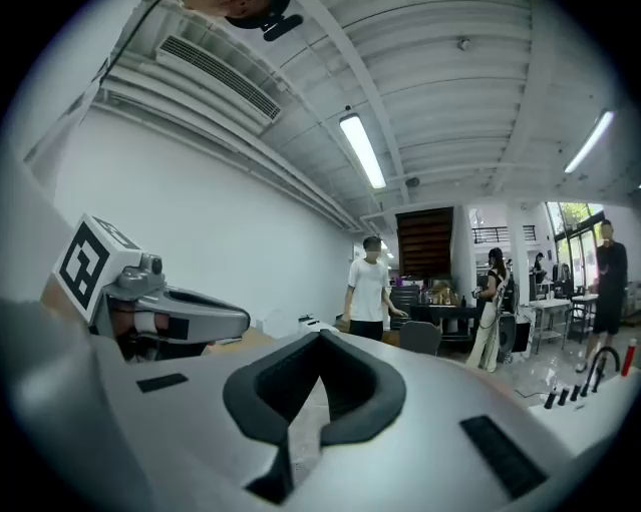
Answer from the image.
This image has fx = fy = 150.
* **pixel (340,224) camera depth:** 3500 millimeters
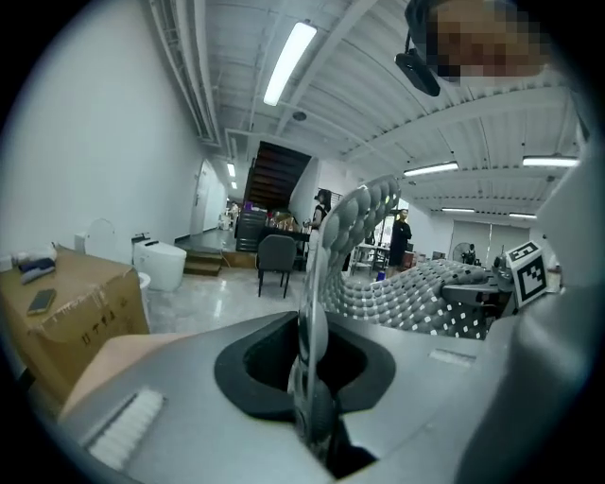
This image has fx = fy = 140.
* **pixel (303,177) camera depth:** 3694 millimeters
